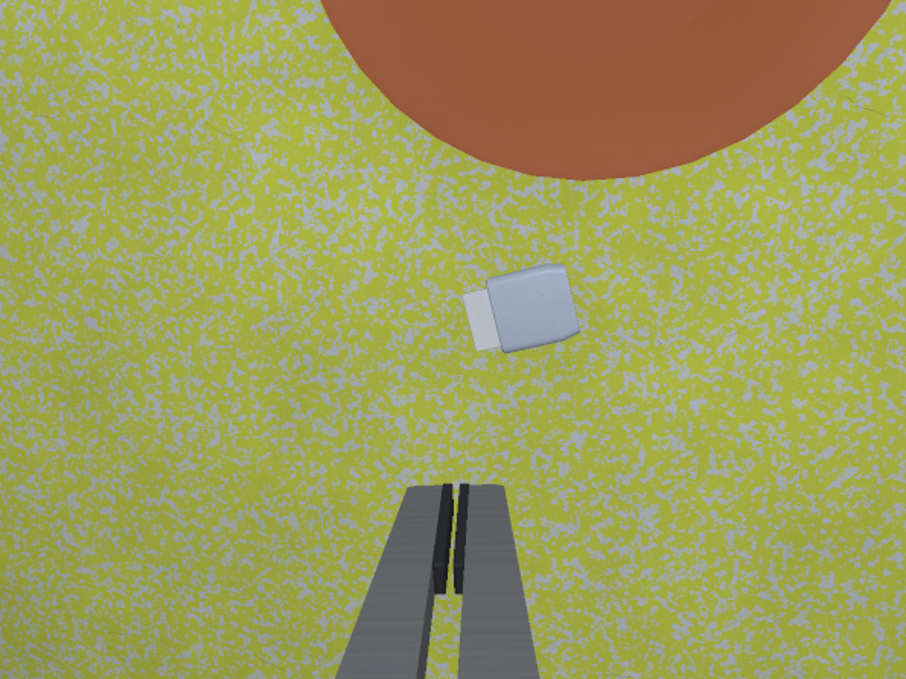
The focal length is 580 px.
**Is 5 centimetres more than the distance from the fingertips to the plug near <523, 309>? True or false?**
False.

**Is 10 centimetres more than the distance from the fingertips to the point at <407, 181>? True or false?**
False.

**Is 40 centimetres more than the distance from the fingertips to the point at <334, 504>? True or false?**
True.

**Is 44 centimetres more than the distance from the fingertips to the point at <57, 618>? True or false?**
True.

